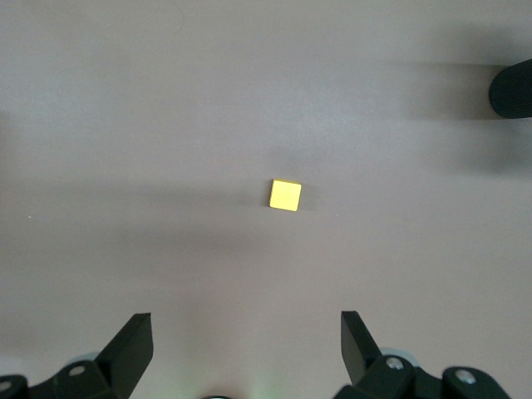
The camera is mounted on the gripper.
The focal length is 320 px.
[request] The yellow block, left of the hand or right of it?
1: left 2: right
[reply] 2
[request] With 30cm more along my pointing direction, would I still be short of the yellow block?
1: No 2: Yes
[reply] 2
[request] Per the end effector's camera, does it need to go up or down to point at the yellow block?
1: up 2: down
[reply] 1
